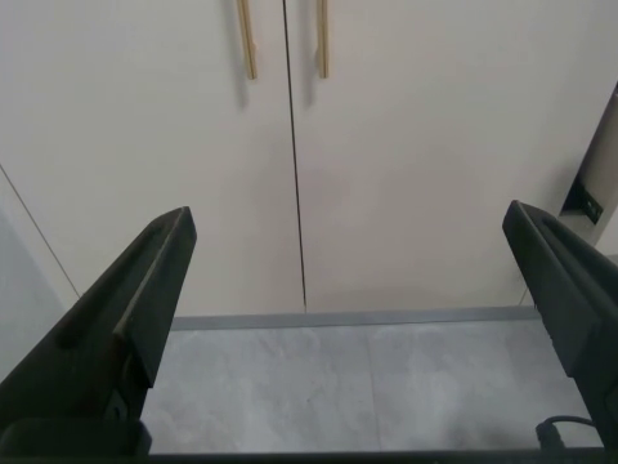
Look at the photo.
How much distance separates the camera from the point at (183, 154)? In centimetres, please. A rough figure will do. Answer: ~55 cm
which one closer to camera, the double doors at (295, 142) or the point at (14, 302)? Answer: the double doors at (295, 142)
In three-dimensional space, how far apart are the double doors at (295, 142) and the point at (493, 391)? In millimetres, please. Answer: ~577 mm
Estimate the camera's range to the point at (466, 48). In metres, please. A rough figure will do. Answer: ~0.47 m
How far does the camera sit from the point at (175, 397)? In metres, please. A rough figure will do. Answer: ~0.77 m
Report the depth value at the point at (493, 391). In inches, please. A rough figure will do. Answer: ~30 in
